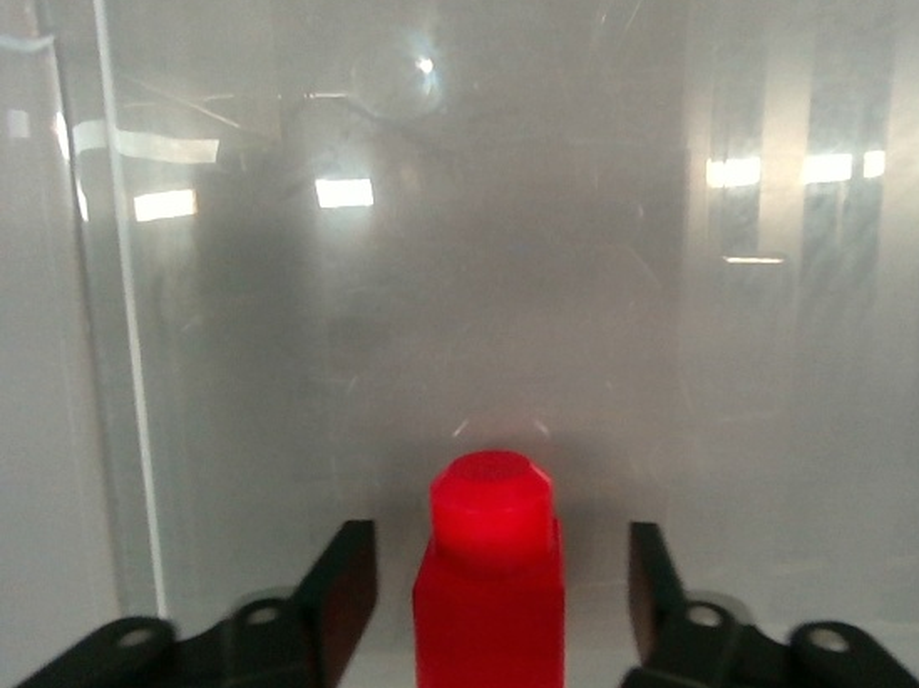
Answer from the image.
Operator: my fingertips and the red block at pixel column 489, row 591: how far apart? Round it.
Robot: The gap is 4 centimeters.
